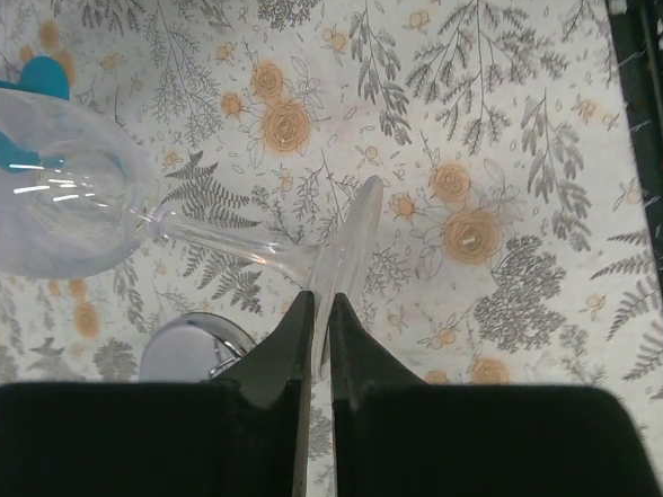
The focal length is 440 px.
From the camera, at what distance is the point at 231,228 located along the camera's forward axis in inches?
15.52

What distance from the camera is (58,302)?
49.2cm

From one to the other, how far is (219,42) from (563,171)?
0.965ft

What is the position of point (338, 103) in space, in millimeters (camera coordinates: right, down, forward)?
(6, -114, 343)

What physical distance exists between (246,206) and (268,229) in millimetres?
29

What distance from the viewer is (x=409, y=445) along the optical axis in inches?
1.25

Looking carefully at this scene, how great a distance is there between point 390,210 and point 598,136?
5.77 inches

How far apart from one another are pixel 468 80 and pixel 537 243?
0.124 meters

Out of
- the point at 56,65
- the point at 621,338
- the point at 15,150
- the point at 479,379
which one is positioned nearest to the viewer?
the point at 15,150

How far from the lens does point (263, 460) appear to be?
0.172 ft

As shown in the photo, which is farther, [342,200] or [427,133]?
[342,200]

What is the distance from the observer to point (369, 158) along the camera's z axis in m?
0.340

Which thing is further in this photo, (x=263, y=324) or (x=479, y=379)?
(x=263, y=324)

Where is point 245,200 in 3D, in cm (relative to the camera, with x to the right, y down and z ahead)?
(-7.6, -4.3, 38.5)

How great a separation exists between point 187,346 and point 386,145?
0.256 metres

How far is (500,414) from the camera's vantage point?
0.109 feet

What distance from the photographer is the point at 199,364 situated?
1.335 feet

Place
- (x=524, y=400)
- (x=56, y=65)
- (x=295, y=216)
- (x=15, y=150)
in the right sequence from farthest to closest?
(x=56, y=65)
(x=295, y=216)
(x=15, y=150)
(x=524, y=400)

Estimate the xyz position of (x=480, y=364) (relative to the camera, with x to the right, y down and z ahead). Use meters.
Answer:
(0.112, 0.087, 0.329)

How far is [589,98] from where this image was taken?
0.281 m

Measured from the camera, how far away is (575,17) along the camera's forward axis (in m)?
0.278

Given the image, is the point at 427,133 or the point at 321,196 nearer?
the point at 427,133

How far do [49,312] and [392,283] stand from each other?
0.407 m
